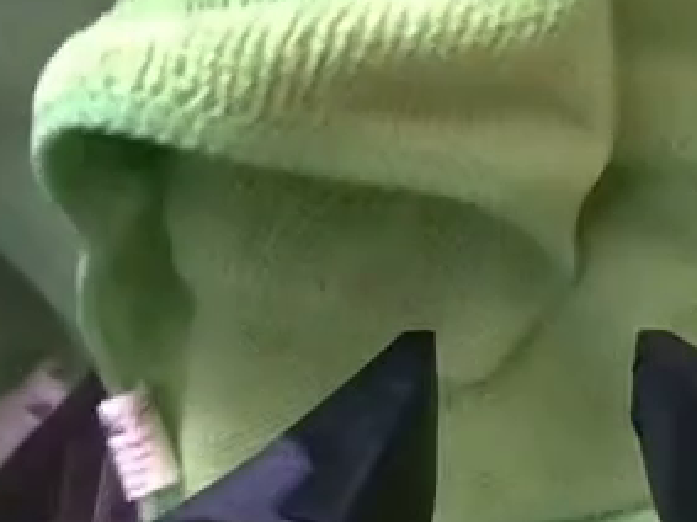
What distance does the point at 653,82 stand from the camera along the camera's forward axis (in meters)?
0.127

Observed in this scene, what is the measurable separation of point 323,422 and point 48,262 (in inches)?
4.59

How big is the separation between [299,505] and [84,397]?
13.9 centimetres

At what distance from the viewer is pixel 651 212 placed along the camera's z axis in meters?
0.141

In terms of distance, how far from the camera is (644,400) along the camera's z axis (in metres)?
0.097

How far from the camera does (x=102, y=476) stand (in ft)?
0.649

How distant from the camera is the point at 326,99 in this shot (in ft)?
0.345

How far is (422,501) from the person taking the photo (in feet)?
0.292

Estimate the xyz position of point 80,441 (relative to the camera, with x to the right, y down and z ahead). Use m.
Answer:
(-0.060, 0.041, 0.195)

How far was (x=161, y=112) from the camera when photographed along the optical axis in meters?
0.105

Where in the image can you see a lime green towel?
(528,151)

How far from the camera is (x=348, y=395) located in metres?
0.084

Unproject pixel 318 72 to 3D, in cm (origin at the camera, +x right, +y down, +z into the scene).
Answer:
(-0.3, -2.4, 10.4)
